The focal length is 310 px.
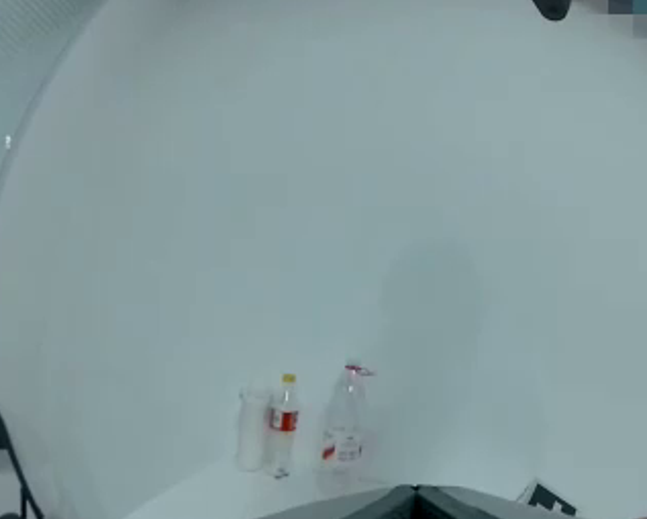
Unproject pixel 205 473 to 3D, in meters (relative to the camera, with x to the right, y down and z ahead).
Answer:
(-0.298, 0.458, 0.601)

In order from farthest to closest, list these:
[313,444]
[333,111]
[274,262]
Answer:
[333,111] > [274,262] > [313,444]

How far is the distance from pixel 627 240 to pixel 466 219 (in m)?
0.51

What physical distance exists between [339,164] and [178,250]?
0.49 meters

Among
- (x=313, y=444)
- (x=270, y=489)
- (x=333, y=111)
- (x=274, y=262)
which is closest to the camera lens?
(x=270, y=489)

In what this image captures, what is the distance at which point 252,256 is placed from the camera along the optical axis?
827 millimetres

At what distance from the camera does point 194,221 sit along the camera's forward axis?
89.7 centimetres

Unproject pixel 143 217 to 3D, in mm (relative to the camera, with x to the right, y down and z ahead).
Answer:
(-544, -141, 947)

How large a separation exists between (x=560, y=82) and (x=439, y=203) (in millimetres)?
671

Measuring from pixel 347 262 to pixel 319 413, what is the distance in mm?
372

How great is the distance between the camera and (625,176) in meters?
0.68

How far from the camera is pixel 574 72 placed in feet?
2.70

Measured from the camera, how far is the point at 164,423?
2.483 feet

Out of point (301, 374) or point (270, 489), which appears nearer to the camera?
point (270, 489)

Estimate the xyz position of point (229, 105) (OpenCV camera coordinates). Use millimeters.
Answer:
(-308, -490, 1000)

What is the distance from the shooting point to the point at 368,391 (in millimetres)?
667

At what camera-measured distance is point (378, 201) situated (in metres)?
0.80

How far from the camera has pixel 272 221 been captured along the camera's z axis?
84.3 centimetres

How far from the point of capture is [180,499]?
479mm

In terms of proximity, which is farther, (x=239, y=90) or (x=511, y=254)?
(x=239, y=90)

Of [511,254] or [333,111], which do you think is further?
[333,111]

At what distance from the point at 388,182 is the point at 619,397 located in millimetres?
862

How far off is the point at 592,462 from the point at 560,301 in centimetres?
45.9
